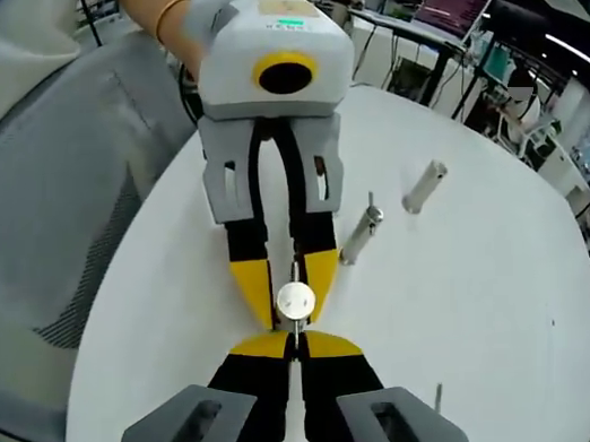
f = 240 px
closer to viewer the spot at [362, 234] vs the thin cotter pin at [298, 339]: thin cotter pin at [298, 339]
camera-to-spot at [327, 245] distance (centimeters): 13.5
the spot at [375, 107] range from camera (centimeters): 38.7
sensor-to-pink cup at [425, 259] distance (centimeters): Pink cup not found.
